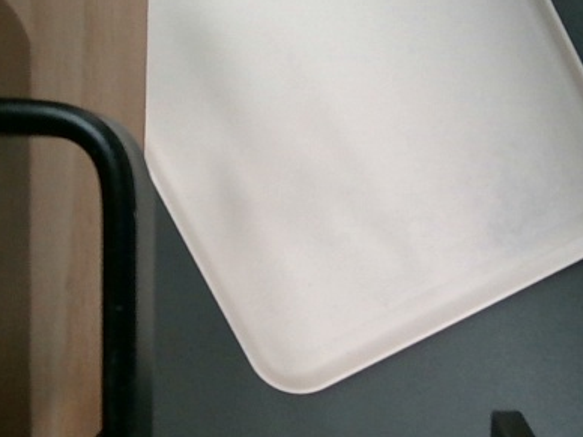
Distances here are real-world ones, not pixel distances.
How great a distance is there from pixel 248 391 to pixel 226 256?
92 mm

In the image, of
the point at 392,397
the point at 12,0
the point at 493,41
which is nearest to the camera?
the point at 12,0

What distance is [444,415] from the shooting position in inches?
14.71

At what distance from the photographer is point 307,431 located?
1.268 ft

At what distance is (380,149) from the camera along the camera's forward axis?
367 millimetres

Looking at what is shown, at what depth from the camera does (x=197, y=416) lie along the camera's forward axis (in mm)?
396

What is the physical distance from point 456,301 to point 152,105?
0.762 feet

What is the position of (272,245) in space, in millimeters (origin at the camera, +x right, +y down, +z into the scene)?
(-11, 18, 380)

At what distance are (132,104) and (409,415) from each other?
266mm

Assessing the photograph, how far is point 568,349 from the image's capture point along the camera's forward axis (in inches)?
14.15

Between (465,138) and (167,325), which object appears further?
(167,325)

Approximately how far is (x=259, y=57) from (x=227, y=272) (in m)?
0.14

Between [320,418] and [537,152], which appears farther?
[320,418]

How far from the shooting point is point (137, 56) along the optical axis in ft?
0.78

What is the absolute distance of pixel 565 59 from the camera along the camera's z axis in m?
0.34

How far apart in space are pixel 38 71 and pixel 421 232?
259mm

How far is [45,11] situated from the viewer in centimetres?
16.8

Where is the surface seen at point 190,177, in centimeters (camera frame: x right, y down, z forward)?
(-6.5, -2.6, 38.3)

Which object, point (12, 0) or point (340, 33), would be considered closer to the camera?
point (12, 0)

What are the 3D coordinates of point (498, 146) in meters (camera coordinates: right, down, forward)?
(0.131, -0.046, 0.357)

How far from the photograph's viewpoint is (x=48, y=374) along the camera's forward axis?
0.16 metres

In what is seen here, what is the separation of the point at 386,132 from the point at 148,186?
25.6 centimetres

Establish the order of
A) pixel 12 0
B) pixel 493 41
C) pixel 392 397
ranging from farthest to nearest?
pixel 392 397
pixel 493 41
pixel 12 0
